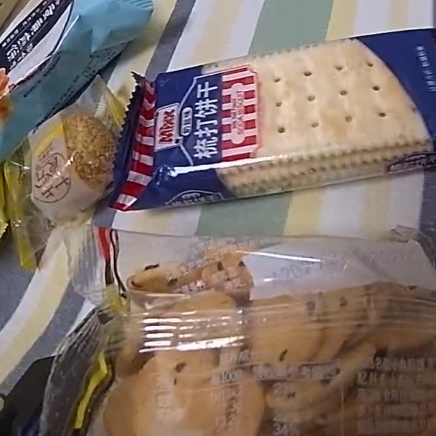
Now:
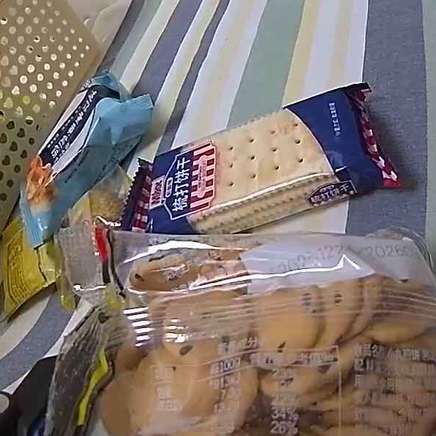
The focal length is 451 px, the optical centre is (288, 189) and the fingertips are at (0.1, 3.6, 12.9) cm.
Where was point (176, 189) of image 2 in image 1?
[197, 126]
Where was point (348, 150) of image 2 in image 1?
out of view
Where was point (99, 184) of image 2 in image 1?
[76, 105]
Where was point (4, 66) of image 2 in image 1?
out of view
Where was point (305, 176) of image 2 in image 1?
[391, 137]
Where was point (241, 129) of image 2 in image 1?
[291, 55]
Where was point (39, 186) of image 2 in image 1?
out of view
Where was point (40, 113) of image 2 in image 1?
out of view
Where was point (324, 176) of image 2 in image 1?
[415, 142]
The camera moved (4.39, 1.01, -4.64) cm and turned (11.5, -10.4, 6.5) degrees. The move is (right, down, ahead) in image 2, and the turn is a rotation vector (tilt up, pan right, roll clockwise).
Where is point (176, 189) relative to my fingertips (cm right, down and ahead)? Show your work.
Match in image 1: (197, 126)
Lens distortion: small
With the camera's turn undone = (197, 126) rotated by (-11.5, 10.4, -6.5) degrees = (279, 223)
Parallax in x = 279 - 176 = 103 px
Pixels from centre = 279 - 288 = -9 px
Depth = (focal length × move right - pixels from centre × move ahead) / parallax = (451 × 4.39 - (-9) × (-4.64)) / 103 = (1979.89 - 41.76) / 103 = 1938.13 / 103 = 18.8 cm
Right of the camera = (x - centre x) × depth / focal length = (176 - 288) × 18.8 / 451 = -4.7 cm
Down from the camera = (y - centre y) × depth / focal length = (189 - 189) × 18.8 / 451 = 0.0 cm
From the fingertips = (right, down, depth) - fingertips = (-4.7, 0.0, 18.8) - (0.1, 3.6, 12.9) = (-4.8, -3.6, 5.9) cm
If I closed now, would that point be between the fingertips? no
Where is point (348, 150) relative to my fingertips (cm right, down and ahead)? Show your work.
Match in image 1: out of view, so can't triangulate
Depth ≈ 16.1 cm
Right of the camera = (x - centre x) × depth / focal length = (348 - 288) × 16.1 / 451 = 2.1 cm
Down from the camera = (y - centre y) × depth / focal length = (150 - 189) × 16.1 / 451 = -1.4 cm
From the fingertips = (right, down, depth) - fingertips = (2.1, -1.4, 16.1) - (0.1, 3.6, 12.9) = (2.0, -5.0, 3.2) cm
If I closed now, would that point be between the fingertips? no
